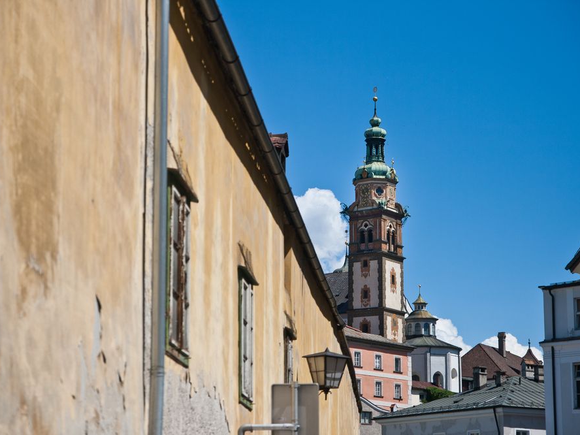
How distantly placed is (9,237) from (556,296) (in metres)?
41.7

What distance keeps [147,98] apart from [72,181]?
1.74 m

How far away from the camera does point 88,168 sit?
21.6ft

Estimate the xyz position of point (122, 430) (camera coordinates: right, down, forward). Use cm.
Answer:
(-103, 131, 700)

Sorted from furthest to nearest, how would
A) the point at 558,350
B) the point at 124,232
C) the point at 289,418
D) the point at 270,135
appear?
1. the point at 558,350
2. the point at 270,135
3. the point at 289,418
4. the point at 124,232

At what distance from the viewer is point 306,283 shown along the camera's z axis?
59.8ft

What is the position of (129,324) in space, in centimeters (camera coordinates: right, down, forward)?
(-103, 69, 728)

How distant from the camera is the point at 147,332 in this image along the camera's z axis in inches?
301

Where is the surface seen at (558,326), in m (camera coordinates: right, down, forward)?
(10.66, 4.32, 45.15)

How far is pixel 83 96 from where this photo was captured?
6.56 metres

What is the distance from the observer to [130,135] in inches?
296

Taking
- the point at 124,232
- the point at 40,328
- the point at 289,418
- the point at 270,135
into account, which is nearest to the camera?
the point at 40,328

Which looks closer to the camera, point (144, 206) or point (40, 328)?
point (40, 328)

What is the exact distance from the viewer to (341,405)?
2464 cm

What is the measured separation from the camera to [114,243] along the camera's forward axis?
7052 millimetres

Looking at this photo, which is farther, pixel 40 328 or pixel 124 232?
pixel 124 232

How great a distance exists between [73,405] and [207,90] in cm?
437

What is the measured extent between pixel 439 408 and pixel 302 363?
38.1 meters

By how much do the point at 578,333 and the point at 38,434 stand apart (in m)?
40.7

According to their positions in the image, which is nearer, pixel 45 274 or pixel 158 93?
pixel 45 274

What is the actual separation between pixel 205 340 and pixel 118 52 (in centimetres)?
310

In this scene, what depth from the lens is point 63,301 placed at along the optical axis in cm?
608

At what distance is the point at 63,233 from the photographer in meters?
6.15
